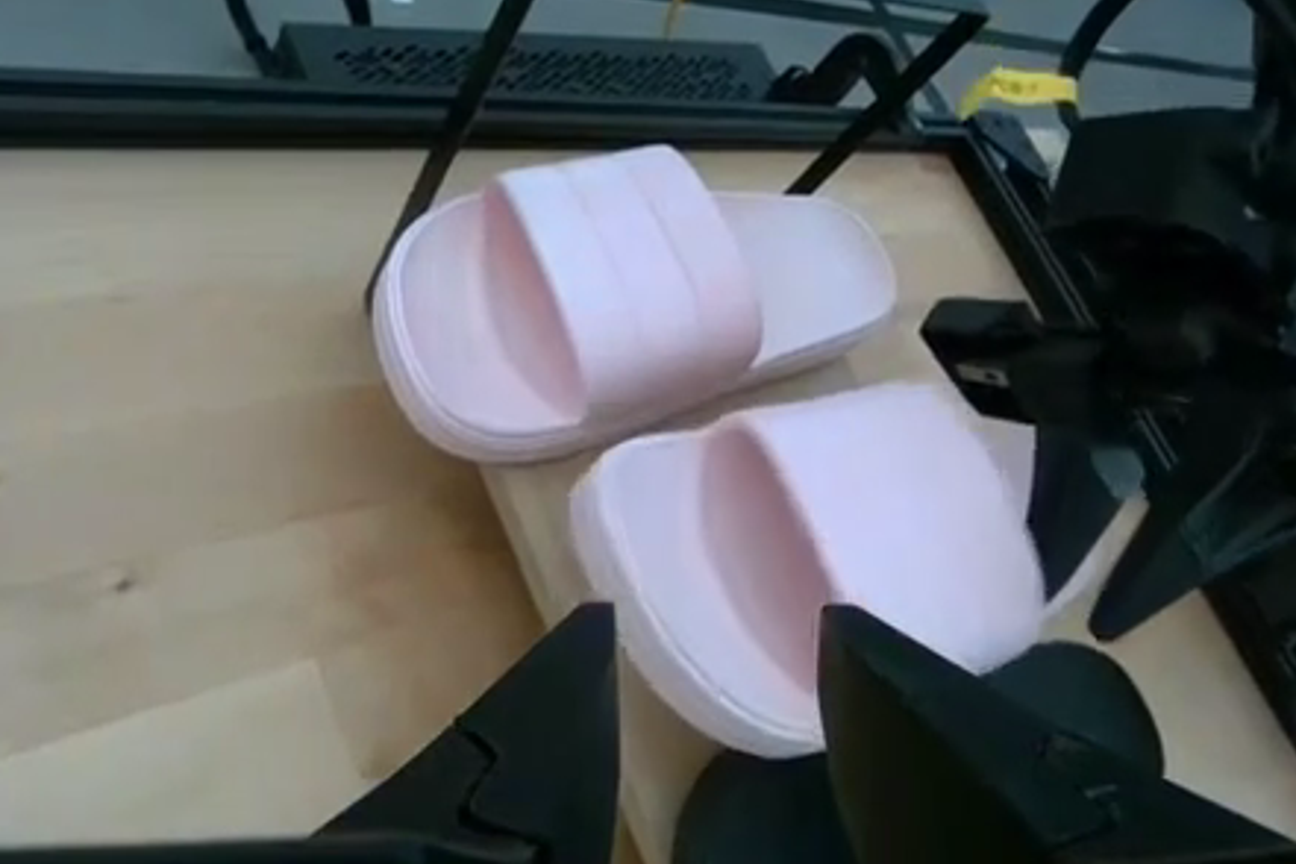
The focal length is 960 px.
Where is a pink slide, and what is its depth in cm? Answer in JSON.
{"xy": [603, 295], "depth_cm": 30.7}
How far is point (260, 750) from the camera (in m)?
0.29
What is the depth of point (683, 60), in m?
1.05
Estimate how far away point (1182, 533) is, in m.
0.26
